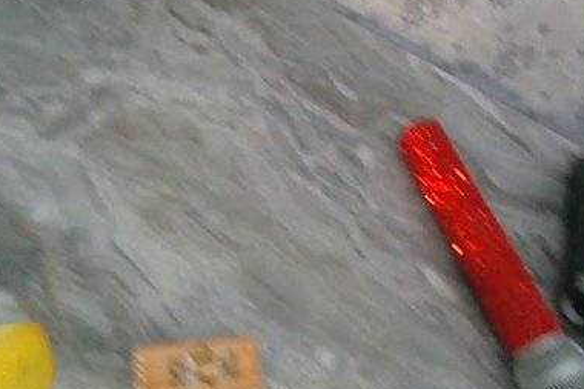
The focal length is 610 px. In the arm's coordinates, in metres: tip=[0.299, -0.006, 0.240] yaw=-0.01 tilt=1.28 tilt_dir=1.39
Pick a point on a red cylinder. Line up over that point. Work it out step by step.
Red cylinder: pixel (481, 242)
Where the gripper would land: below the image
Error right in the image ≈ 0.213 m
Error up in the image ≈ 0.207 m
Image right, in the arm's axes = (cos(yaw), sin(yaw)) = (cos(-0.01), sin(-0.01)) = (1.000, -0.010)
Image up, in the arm's axes = (-sin(yaw), cos(yaw)) = (0.010, 1.000)
Move = error right · image right + error up · image up = 0.213 · (1.000, -0.010) + 0.207 · (0.010, 1.000) = (0.215, 0.205) m
Goal = tip + move = (0.299, -0.006) + (0.215, 0.205) = (0.514, 0.199) m
Distance to move = √(0.215² + 0.205²) = 0.297 m
Already lined up (within 0.02 m)? 0.297 ≥ 0.02, so no
